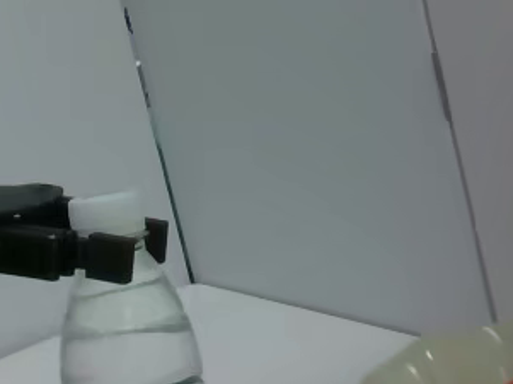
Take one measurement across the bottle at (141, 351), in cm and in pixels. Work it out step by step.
Physical size ≈ 5.9 cm
Endpoints: (62, 363), (195, 344)
Apparent size = √((195 - 62)² + (363 - 344)²) = 134 px
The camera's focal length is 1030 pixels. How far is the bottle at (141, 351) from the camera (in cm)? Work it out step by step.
Distance from the camera = focal length · physical size / apparent size = 1030 · 5.9 / 134 = 45.4 cm
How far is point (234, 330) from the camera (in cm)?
88.5
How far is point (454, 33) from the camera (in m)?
0.662
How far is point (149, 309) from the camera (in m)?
0.443
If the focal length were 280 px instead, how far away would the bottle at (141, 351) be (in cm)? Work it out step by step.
Distance from the camera = focal length · physical size / apparent size = 280 · 5.9 / 134 = 12.3 cm
